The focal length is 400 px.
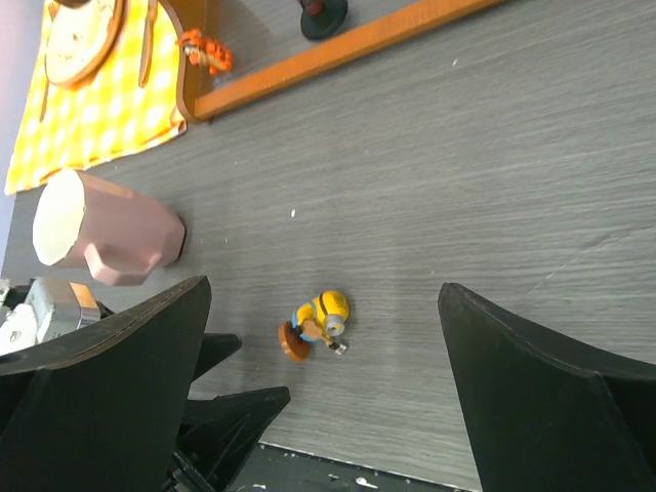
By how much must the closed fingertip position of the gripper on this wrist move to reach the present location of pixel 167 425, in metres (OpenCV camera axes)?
(-0.044, 0.034, -0.035)

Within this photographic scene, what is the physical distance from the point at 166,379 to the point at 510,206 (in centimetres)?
22.5

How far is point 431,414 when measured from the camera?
0.845ft

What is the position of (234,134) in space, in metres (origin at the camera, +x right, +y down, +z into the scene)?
(-0.097, -0.112, 0.405)

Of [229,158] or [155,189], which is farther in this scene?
[155,189]

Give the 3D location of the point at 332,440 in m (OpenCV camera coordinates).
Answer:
(0.002, 0.141, 0.289)

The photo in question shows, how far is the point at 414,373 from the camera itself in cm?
26.8

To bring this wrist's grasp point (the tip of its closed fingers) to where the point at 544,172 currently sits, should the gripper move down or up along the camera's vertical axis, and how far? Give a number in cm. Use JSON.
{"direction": "up", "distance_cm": 6.3}

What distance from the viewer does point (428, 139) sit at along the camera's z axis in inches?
11.58

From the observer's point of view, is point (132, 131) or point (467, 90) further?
point (132, 131)

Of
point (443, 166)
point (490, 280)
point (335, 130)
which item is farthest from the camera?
point (335, 130)

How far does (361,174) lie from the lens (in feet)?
1.046

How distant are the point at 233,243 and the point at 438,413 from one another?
230 mm

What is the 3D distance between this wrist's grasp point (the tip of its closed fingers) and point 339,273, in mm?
163

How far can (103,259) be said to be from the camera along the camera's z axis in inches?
12.49

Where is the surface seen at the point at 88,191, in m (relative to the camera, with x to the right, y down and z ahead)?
(-0.197, -0.044, 0.325)

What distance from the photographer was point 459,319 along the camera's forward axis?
0.128 meters

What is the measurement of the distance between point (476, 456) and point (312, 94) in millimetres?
321

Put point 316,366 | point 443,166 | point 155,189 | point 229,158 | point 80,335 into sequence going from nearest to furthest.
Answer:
point 80,335 < point 443,166 < point 316,366 < point 229,158 < point 155,189

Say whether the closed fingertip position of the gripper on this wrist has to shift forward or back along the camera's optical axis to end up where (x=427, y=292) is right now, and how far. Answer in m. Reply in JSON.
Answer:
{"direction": "forward", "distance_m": 0.124}

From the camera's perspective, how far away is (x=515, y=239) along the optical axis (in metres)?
0.251

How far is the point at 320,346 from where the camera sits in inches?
12.17

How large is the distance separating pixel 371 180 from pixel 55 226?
26.8cm

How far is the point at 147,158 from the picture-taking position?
47.8 cm

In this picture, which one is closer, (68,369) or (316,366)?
(68,369)

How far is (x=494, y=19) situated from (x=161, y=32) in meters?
0.419

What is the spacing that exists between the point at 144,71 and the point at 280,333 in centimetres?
41.0
